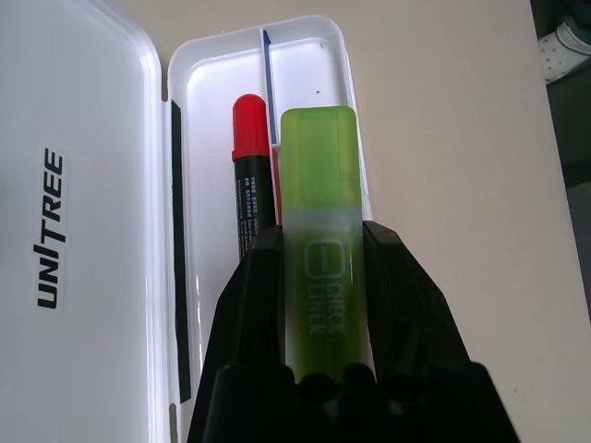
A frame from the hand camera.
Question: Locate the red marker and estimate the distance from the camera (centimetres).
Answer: x=251, y=175, 16.0 centimeters

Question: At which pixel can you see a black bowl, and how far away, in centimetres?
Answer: No black bowl visible

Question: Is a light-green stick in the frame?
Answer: Yes

